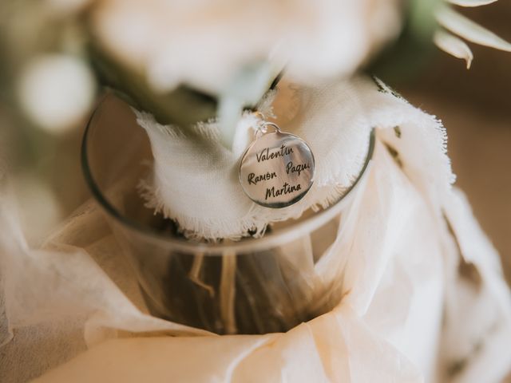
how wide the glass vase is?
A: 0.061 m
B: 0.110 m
B
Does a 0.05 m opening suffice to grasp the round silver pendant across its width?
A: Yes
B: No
A
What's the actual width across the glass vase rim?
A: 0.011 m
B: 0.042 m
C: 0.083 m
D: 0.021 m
C
